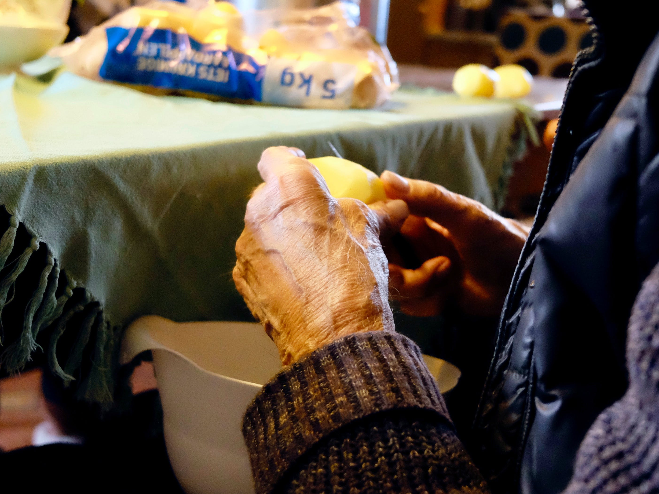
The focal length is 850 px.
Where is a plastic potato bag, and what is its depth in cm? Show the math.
Location: (238, 51)
Endpoints: (52, 51), (393, 65)
Size in the image = √((393 - 52)² + (65 - 51)²) = 341 px
Physical size ≈ 37.8 cm
Depth = focal length × physical size / size in the image = 850 × 37.8 / 341 = 94.2 cm
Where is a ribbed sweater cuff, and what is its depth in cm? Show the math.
Location: (333, 399)
Endpoints: (248, 444), (419, 352)
Size in the image = √((419 - 248)² + (444 - 352)²) = 194 px
Physical size ≈ 12.1 cm
Depth = focal length × physical size / size in the image = 850 × 12.1 / 194 = 53.0 cm
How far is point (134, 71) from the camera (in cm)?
92.5
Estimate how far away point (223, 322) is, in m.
0.733
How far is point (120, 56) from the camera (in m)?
0.923
